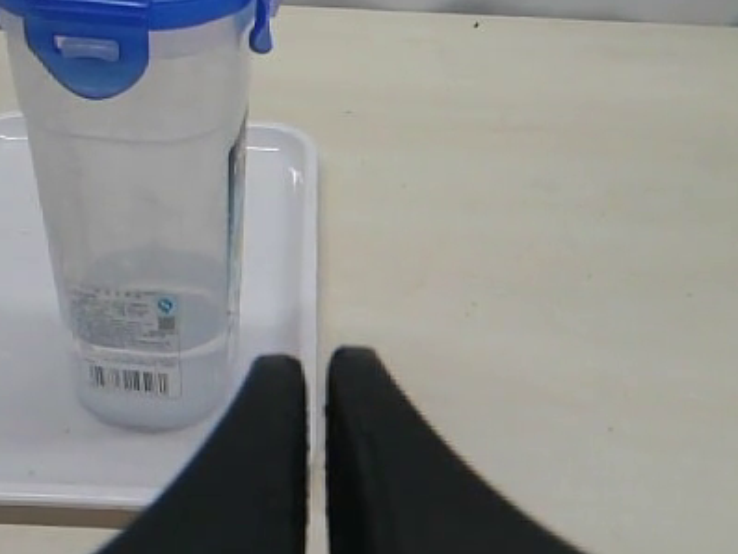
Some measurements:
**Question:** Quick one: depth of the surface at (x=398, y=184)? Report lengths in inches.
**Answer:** Estimated at 19.8 in.

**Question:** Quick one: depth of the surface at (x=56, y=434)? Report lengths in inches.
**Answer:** Estimated at 13.8 in.

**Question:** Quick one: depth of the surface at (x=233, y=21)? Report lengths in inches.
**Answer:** Estimated at 9.5 in.

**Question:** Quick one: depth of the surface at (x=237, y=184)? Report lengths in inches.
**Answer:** Estimated at 11.6 in.

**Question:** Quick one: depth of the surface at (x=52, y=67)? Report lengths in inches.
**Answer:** Estimated at 9.3 in.

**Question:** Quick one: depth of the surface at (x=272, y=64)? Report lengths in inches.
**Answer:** Estimated at 23.6 in.

